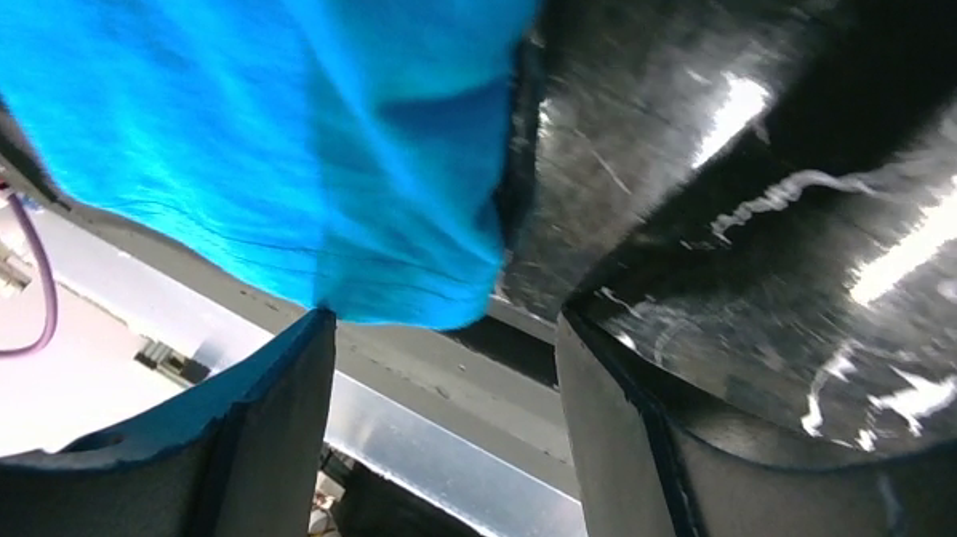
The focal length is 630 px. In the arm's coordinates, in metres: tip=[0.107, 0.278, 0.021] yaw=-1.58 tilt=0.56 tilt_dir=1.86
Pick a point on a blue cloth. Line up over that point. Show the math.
Blue cloth: at (247, 50)
Going straight down, the gripper lands at: (473, 275)
Error right in the picture ≈ -0.031 m
Error up in the picture ≈ 0.072 m
Picture right, in the arm's axes = (cos(yaw), sin(yaw)) = (cos(-1.58), sin(-1.58)) = (-0.009, -1.000)
Picture up, in the arm's axes = (-sin(yaw), cos(yaw)) = (1.000, -0.009)
Move = error right × picture right + error up × picture up = -0.031 × (-0.009, -1.000) + 0.072 × (1.000, -0.009) = (0.072, 0.030) m
Goal = tip + move = (0.107, 0.278) + (0.072, 0.030) = (0.179, 0.308) m
Length of the move = √(0.072² + 0.030²) = 0.078 m
Lined up before moving (within 0.02 m)? 0.078 ≥ 0.02, so no
